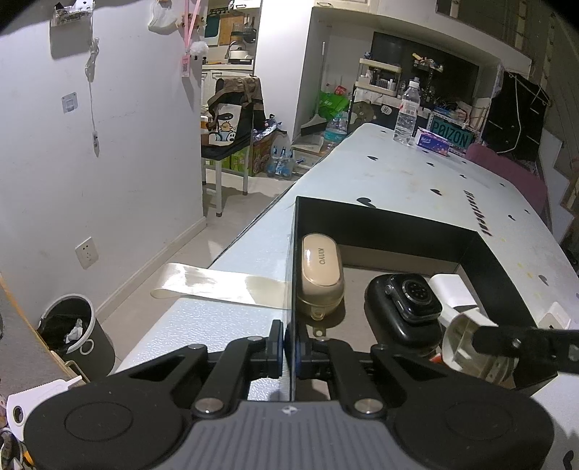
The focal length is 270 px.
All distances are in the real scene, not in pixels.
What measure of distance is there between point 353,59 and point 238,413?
2.596m

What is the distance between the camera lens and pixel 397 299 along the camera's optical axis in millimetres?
187

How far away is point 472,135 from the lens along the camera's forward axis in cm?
144.5

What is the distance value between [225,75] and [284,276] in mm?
2402

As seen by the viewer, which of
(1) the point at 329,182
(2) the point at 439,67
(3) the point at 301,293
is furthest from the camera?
(2) the point at 439,67

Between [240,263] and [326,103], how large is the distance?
226.7 centimetres

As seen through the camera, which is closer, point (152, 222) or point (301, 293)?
point (301, 293)

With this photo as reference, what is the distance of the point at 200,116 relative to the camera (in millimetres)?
1091

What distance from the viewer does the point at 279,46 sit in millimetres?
1570

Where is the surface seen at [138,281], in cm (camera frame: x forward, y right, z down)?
(109.5, -68.5, 7.9)

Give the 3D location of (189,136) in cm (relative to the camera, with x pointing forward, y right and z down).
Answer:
(108.1, -45.6, -58.5)

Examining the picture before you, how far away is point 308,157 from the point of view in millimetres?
2120

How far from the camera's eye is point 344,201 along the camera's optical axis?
380mm

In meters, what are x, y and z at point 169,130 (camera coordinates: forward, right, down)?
(0.955, -0.499, -0.560)

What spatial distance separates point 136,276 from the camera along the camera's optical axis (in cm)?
107.2

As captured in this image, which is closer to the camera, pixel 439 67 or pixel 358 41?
pixel 439 67

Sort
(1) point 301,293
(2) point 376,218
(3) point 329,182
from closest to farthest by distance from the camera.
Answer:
(1) point 301,293
(2) point 376,218
(3) point 329,182

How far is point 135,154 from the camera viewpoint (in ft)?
2.770

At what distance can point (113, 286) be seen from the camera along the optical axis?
3.160 feet

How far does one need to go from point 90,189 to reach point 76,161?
125 mm

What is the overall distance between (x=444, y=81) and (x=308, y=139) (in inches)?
49.98

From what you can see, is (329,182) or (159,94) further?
(159,94)

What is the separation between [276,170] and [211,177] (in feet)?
1.958
